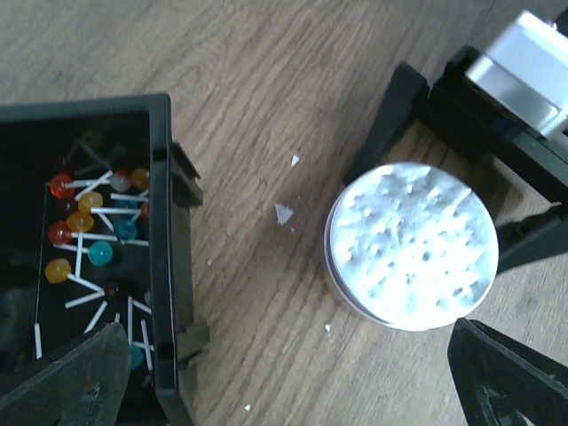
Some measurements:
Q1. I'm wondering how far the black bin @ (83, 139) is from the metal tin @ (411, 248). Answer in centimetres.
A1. Around 18.5 cm, point to point.

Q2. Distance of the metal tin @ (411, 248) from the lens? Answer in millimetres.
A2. Around 166 mm.

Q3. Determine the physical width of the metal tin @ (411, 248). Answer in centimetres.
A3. Something like 8.3 cm.

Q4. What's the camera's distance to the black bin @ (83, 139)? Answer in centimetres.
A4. The black bin @ (83, 139) sits about 19.3 cm away.

